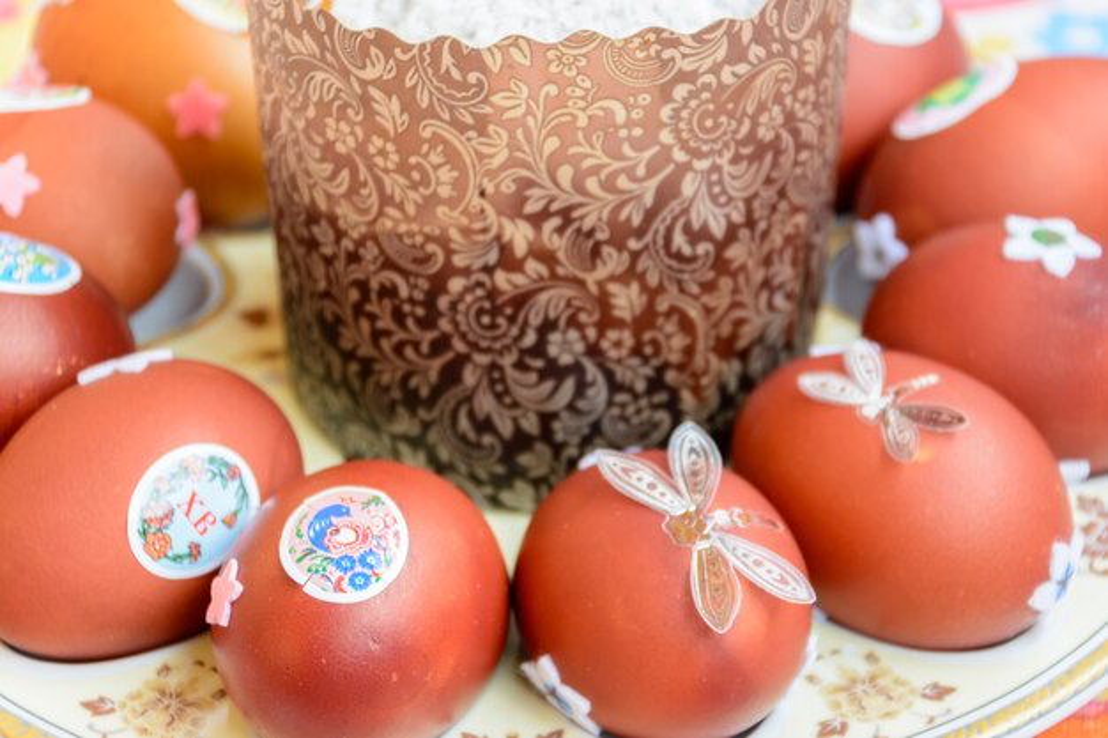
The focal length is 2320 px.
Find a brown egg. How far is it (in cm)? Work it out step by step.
Pixel: (914, 501)
Endpoints: (765, 384), (1052, 604)
Size in pixels = sqrt((1052 - 765)^2 + (604 - 384)^2) = 362 px
Actual size: about 5.4 cm
Depth = focal length * actual size / size in pixels = 2320 * 5.4 / 362 = 34.6 cm
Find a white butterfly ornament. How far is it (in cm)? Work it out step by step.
Pixel: (707, 526)
Endpoints: (618, 452), (799, 604)
Size in pixels = sqrt((799 - 618)^2 + (604 - 452)^2) = 236 px
Actual size: about 3.4 cm
Depth = focal length * actual size / size in pixels = 2320 * 3.4 / 236 = 33.4 cm
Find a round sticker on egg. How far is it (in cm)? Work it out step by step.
Pixel: (190, 510)
Endpoints: (146, 568), (236, 453)
Size in pixels = sqrt((236 - 146)^2 + (568 - 453)^2) = 146 px
Actual size: about 2.2 cm
Depth = focal length * actual size / size in pixels = 2320 * 2.2 / 146 = 35.0 cm
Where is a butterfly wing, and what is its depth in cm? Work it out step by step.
Pixel: (767, 568)
Endpoints: (715, 535), (815, 600)
Size in pixels = sqrt((815 - 715)^2 + (600 - 535)^2) = 119 px
Actual size: about 1.7 cm
Depth = focal length * actual size / size in pixels = 2320 * 1.7 / 119 = 33.1 cm
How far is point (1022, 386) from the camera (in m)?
0.37
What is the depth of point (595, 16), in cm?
34.3
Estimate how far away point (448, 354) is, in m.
0.37
